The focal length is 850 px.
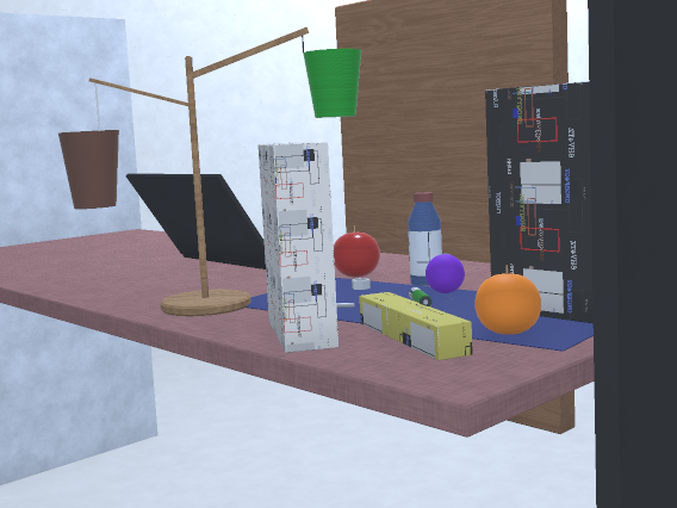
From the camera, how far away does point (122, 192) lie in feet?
7.66

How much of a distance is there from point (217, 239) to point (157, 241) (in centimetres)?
50.9

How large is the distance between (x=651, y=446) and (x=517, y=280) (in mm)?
324

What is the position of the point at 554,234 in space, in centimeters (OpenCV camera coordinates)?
(26.2, -2.4, 103.6)

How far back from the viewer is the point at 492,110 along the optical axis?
3.524 ft

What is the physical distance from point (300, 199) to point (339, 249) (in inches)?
17.88

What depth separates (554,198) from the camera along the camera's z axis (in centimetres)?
102.9

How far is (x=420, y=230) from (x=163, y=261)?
631 mm

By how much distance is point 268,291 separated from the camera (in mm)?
1094

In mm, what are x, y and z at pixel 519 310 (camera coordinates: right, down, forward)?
(200, 63, 951)

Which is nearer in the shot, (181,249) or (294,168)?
(294,168)

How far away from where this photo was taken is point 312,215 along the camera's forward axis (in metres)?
0.94

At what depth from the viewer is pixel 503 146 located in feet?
3.51

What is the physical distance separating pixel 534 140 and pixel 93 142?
1.974 feet

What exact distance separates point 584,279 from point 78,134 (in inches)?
27.73

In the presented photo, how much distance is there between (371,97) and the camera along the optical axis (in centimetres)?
265.5

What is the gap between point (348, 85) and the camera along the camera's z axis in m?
1.18

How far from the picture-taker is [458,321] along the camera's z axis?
906 millimetres

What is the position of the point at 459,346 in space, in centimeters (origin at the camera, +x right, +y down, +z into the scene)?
(12.7, 9.7, 90.0)
